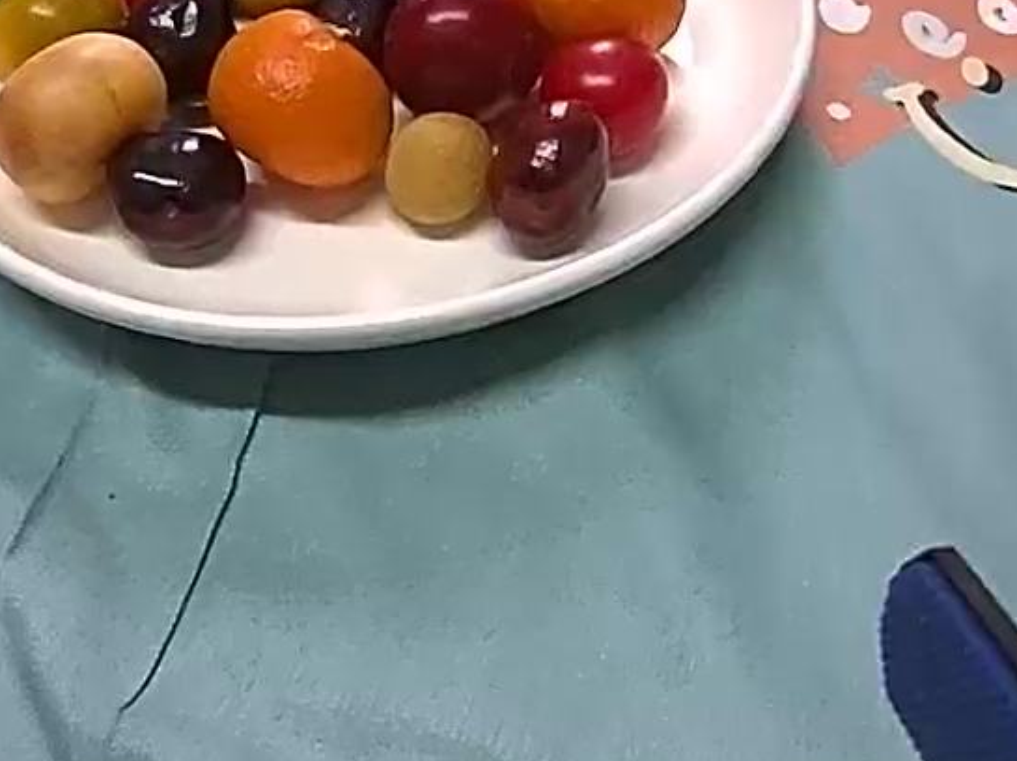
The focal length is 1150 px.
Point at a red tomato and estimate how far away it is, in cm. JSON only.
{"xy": [620, 77], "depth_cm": 27.2}
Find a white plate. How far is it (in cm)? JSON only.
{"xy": [331, 278], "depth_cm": 26.9}
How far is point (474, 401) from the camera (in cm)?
25.0
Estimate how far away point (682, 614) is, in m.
0.213
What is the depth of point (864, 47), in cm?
32.2
